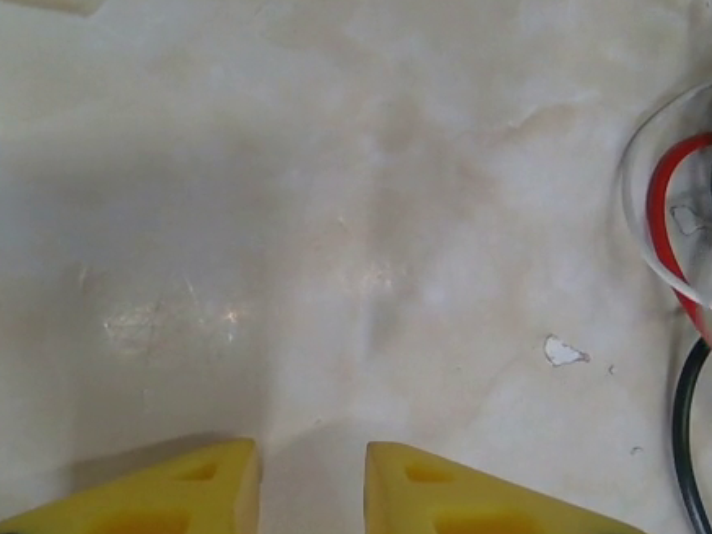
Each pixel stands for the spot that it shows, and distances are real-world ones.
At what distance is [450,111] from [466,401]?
0.05 m

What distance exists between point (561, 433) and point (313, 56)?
0.279 feet

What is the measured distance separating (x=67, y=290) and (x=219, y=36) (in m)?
0.05

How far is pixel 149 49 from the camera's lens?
0.10 m

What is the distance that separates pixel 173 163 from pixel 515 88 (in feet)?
0.24

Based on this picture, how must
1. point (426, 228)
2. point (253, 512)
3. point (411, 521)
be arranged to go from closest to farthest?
point (411, 521) < point (253, 512) < point (426, 228)

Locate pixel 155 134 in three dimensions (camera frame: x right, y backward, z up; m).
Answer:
(-0.030, -0.094, 0.020)

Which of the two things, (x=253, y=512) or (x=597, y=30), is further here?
(x=597, y=30)

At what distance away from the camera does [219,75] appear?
0.10 m

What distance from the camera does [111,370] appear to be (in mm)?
88

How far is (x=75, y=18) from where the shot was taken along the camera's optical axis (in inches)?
3.53

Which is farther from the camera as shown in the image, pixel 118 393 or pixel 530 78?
pixel 530 78

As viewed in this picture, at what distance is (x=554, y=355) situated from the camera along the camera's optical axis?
129 millimetres

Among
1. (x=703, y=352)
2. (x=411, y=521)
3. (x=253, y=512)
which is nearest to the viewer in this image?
(x=411, y=521)

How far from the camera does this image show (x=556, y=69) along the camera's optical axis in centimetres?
13.8

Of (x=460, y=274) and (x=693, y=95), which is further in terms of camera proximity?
(x=693, y=95)

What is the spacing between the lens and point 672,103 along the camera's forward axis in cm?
15.6

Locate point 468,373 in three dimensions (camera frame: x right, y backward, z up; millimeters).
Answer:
(20, -119, -19)

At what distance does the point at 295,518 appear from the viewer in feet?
0.33

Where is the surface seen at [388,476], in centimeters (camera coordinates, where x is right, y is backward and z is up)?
(0.4, -8.0, -2.6)

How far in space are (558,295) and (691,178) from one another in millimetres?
54

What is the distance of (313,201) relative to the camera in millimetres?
106

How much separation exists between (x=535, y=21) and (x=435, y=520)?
107mm
